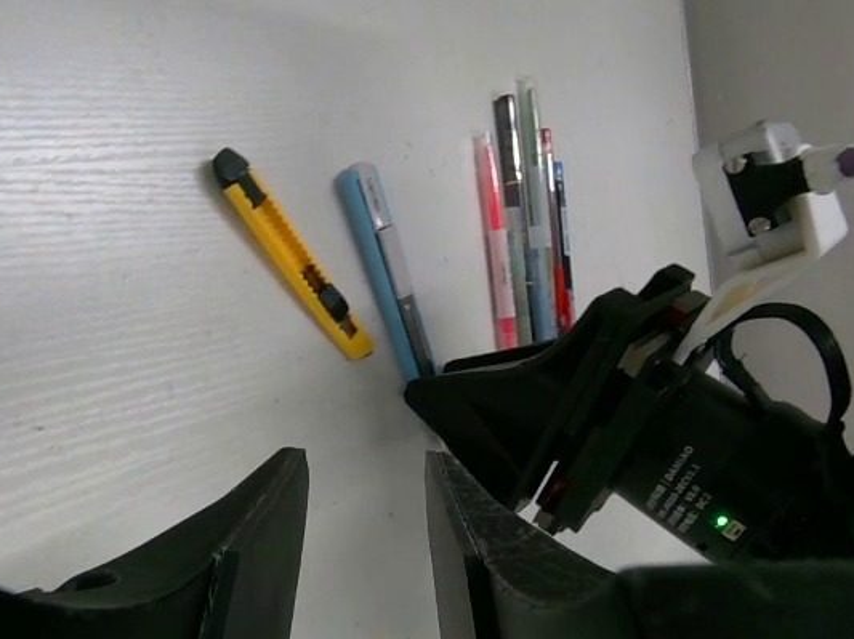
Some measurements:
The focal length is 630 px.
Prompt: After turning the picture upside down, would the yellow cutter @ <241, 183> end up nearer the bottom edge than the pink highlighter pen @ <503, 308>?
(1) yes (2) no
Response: (1) yes

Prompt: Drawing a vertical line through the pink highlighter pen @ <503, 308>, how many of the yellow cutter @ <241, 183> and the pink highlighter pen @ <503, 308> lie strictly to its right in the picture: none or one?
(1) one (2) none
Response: (2) none

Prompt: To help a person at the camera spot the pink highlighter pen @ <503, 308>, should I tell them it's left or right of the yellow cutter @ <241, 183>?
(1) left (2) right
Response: (2) right

